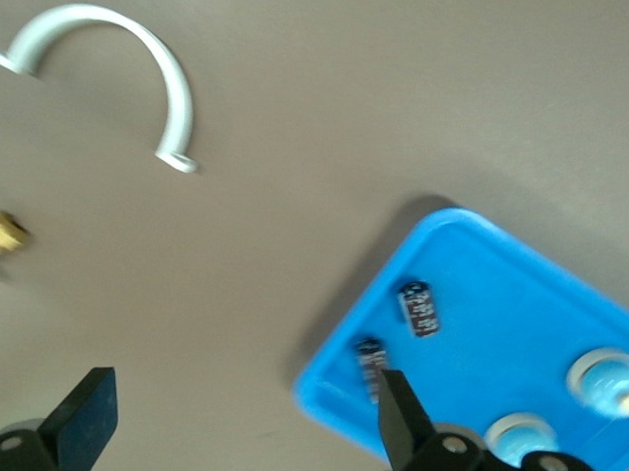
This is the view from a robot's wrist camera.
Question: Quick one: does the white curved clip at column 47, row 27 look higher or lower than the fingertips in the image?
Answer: Higher.

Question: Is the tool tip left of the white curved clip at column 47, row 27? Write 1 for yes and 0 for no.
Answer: 0

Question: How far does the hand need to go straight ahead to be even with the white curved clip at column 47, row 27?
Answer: About 23.4 cm.

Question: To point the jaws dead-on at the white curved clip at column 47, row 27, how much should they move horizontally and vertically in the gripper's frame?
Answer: Left 18.5 cm, then up 21.2 cm.

